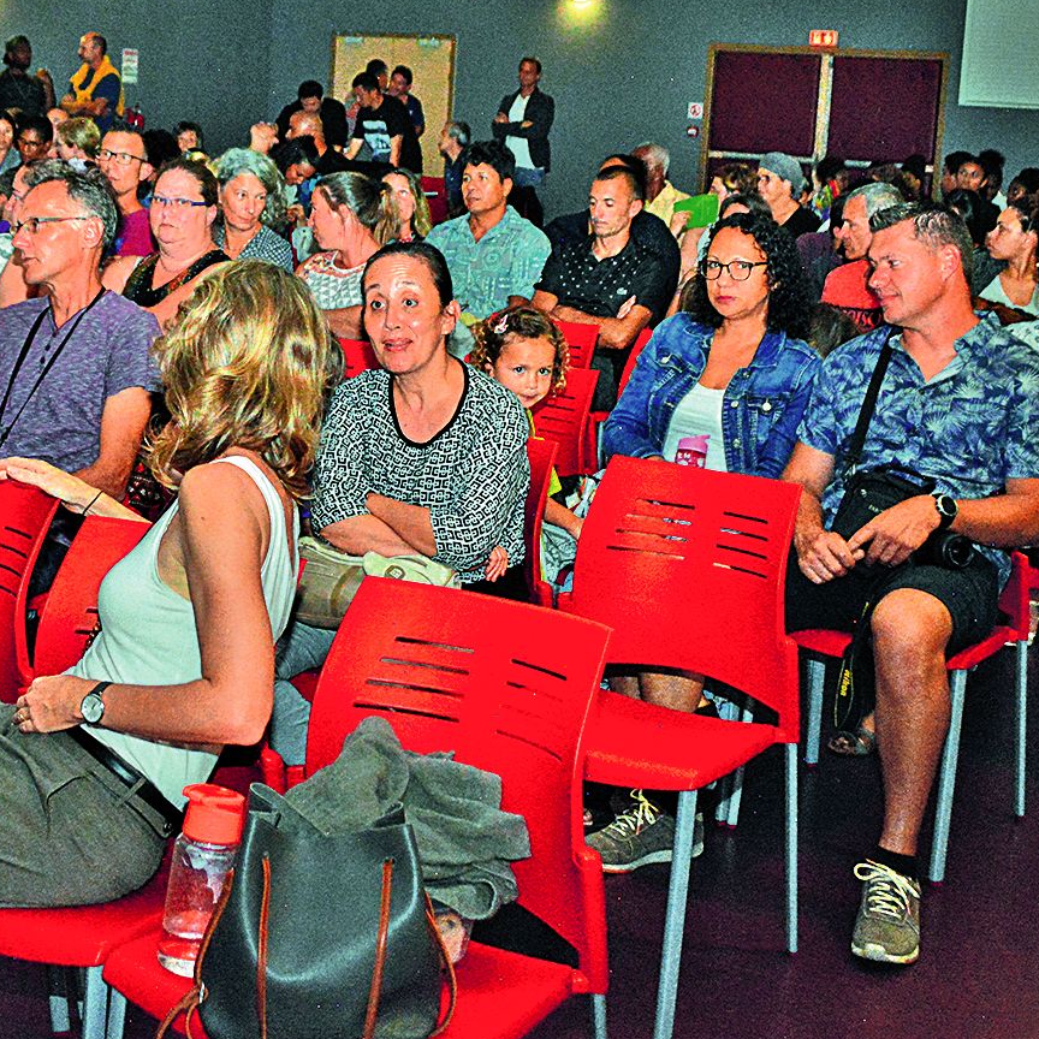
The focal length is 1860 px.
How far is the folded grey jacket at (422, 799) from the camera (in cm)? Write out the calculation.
Opposite edges: (321, 769), (516, 897)
Physical size ≈ 29.0 cm
Size in pixels = √((516 − 321)² + (897 − 769)²) = 233 px
Depth = focal length × physical size ÷ size in pixels = 1860 × 29.0 ÷ 233 = 231.5 cm
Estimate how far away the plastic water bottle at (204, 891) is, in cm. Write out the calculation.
Opposite edges: (222, 786), (175, 975)
Physical size ≈ 25.0 cm
Size in pixels = √((222 − 175)² + (975 − 786)²) = 195 px
Depth = focal length × physical size ÷ size in pixels = 1860 × 25.0 ÷ 195 = 238.5 cm
